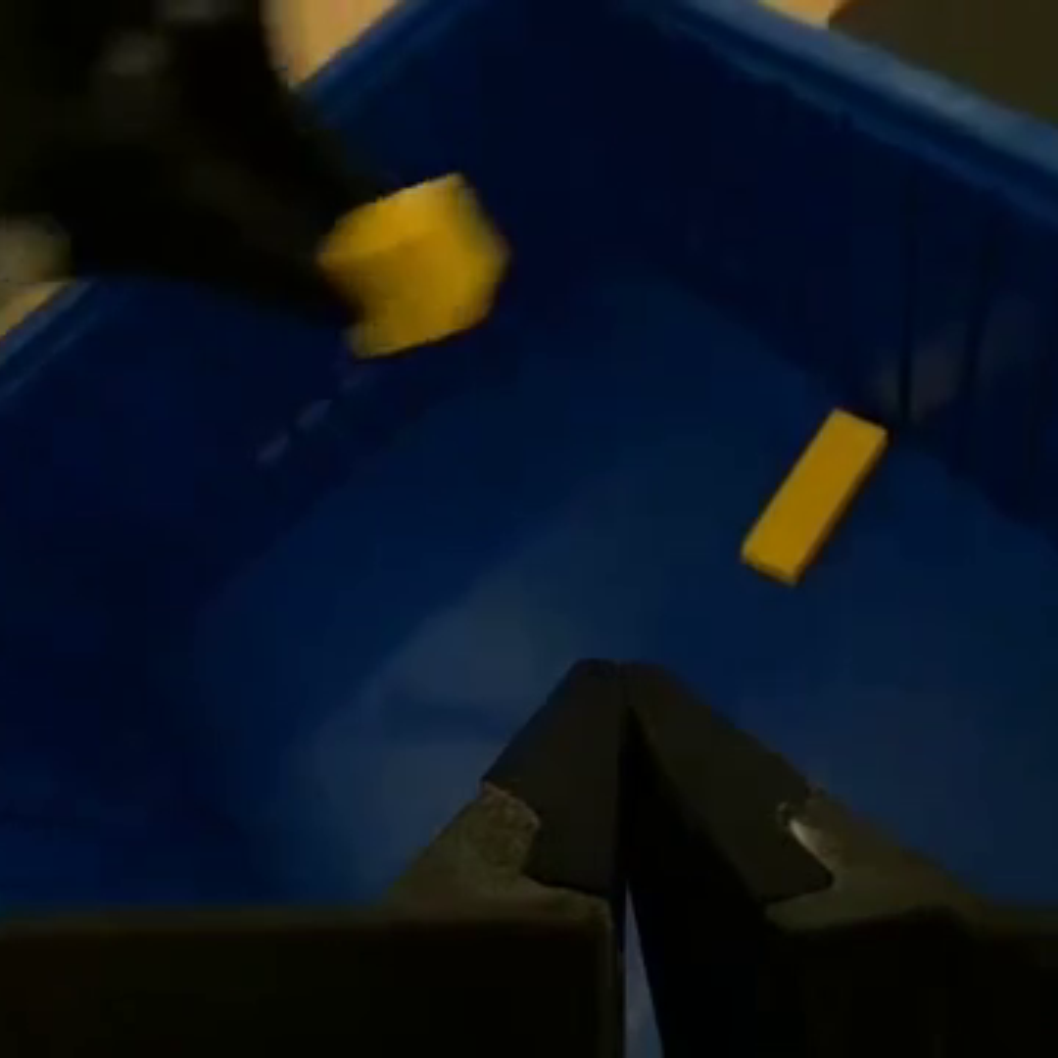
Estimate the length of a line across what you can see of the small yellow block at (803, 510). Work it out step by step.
Actual span: about 9.1 cm
Opposite edges: (764, 571), (863, 422)
Apparent span = sqrt((863 - 764)^2 + (571 - 422)^2) = 179 px
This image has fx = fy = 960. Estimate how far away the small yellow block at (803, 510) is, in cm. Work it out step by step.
Distance from the camera = focal length * actual span / apparent span = 960 * 9.1 / 179 = 48.8 cm
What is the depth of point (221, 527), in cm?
53.9
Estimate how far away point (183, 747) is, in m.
0.52
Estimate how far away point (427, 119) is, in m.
0.46
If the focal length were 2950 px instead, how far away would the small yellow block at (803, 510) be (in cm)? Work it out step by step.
Distance from the camera = focal length * actual span / apparent span = 2950 * 9.1 / 179 = 150.0 cm
